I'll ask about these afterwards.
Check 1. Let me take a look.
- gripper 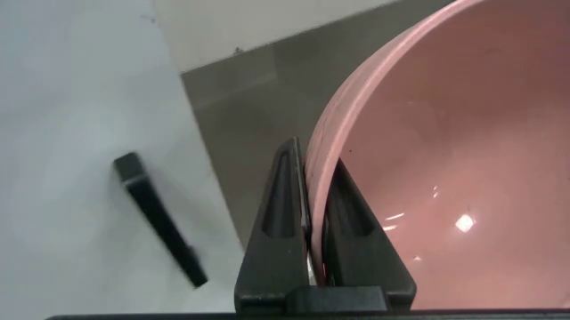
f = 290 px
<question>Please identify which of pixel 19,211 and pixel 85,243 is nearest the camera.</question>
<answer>Pixel 19,211</answer>
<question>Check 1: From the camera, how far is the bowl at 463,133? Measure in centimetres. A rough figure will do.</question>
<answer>15 centimeters</answer>
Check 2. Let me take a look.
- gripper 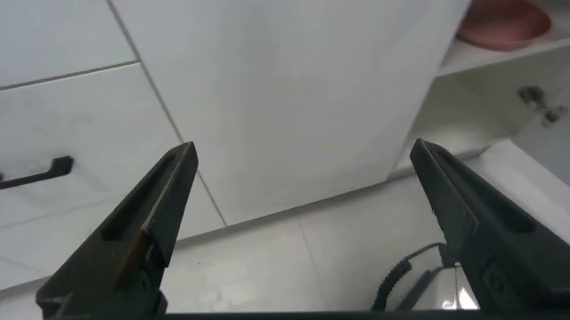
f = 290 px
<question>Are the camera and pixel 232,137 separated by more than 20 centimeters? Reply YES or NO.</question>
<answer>YES</answer>
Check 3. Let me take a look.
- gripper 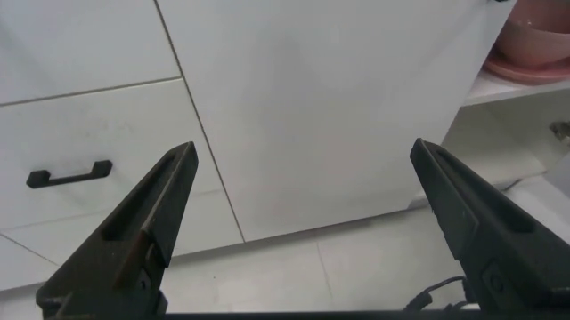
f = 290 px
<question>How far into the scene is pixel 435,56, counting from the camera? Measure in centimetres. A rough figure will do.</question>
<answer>36 centimeters</answer>
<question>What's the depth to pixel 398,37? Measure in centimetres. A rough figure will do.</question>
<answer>33 centimeters</answer>
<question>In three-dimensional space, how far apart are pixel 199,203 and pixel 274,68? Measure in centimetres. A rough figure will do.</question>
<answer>27 centimeters</answer>
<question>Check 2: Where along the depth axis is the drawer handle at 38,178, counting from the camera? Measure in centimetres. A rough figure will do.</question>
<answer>34 centimeters</answer>
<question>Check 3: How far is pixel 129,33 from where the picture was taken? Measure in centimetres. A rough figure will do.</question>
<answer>27 centimeters</answer>
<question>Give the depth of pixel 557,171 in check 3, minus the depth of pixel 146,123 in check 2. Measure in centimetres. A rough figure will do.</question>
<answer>32 centimeters</answer>
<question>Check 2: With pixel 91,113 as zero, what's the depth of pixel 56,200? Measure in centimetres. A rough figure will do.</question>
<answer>10 centimeters</answer>
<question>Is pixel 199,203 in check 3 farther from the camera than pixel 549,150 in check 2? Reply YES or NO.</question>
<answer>NO</answer>
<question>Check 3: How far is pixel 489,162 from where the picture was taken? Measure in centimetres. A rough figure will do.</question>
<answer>73 centimeters</answer>
